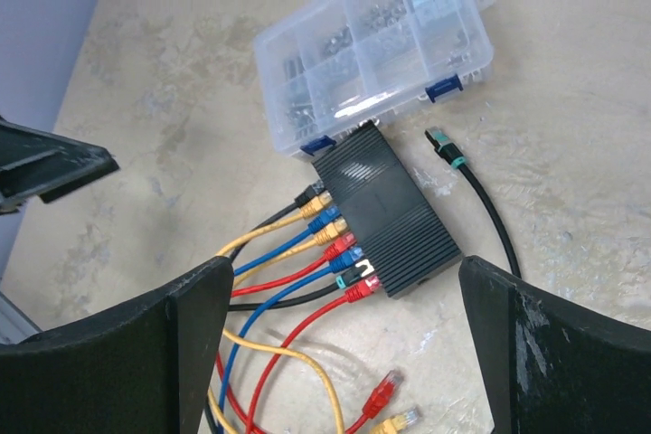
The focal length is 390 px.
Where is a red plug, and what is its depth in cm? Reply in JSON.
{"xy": [344, 243], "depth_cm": 33.4}
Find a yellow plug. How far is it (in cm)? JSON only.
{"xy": [319, 202], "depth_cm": 35.0}
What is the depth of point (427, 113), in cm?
34.6
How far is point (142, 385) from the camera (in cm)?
8.4
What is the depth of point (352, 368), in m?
0.343
